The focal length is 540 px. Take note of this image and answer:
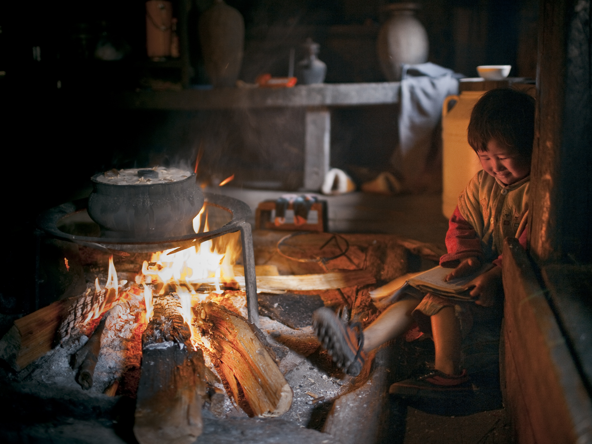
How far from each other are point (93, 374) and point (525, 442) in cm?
179

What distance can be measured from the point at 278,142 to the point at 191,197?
14.3 ft

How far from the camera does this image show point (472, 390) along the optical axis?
2.34 metres

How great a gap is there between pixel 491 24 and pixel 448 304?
4.78 meters

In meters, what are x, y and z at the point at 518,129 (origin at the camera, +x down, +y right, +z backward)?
(-0.41, 0.99, -2.35)

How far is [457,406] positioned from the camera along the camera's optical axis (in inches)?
90.3

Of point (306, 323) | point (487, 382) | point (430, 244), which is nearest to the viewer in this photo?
point (487, 382)

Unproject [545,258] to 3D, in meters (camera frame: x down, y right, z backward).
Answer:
(0.14, 0.95, -2.03)

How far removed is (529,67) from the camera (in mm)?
5244

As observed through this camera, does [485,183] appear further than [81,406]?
Yes

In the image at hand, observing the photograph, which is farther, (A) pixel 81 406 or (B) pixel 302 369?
(B) pixel 302 369

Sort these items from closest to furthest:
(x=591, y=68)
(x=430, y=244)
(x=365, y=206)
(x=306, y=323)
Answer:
1. (x=591, y=68)
2. (x=306, y=323)
3. (x=430, y=244)
4. (x=365, y=206)

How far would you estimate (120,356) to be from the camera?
259cm

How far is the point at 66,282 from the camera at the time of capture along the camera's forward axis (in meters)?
3.19

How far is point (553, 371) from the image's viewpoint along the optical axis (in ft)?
4.71

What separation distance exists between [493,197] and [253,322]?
1.35m

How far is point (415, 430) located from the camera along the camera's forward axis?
2.20 m

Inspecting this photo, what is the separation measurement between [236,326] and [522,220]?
4.63 ft

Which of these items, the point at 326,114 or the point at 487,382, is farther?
the point at 326,114

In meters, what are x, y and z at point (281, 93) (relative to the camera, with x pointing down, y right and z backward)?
(-1.35, -0.15, -5.64)

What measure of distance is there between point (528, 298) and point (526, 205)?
0.73 m

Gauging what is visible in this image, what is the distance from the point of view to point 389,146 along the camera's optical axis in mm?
6877

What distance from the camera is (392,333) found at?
257cm
